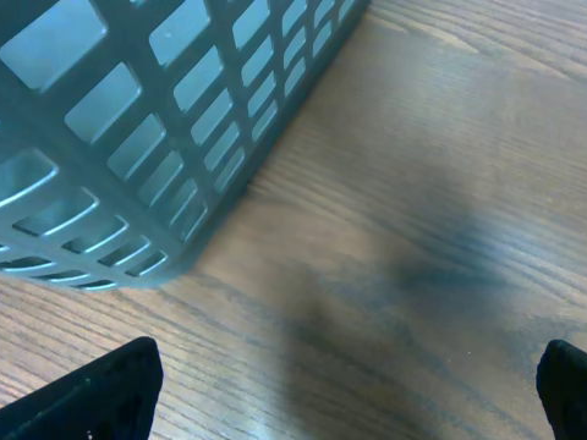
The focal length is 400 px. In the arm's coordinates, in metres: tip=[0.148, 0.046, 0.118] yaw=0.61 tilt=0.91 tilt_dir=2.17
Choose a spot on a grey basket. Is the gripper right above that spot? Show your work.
Grey basket: pixel (177, 114)
Spot straight below the gripper: (339, 390)
Error right in the image ≈ -0.060 m
Error up in the image ≈ 0.085 m
Image right, in the arm's axes = (cos(yaw), sin(yaw)) = (cos(0.61), sin(0.61)) = (0.820, 0.573)
Image up, in the arm's axes = (-sin(yaw), cos(yaw)) = (-0.573, 0.820)
Move = error right × image right + error up × image up = -0.060 × (0.820, 0.573) + 0.085 × (-0.573, 0.820) = (-0.098, 0.035) m
Target = tip + move = (0.148, 0.046) + (-0.098, 0.035) = (0.050, 0.081) m
Length of the move = √((-0.098)² + 0.035²) = 0.104 m
Lined up (within 0.02 m)? 0.104 ≥ 0.02, so no
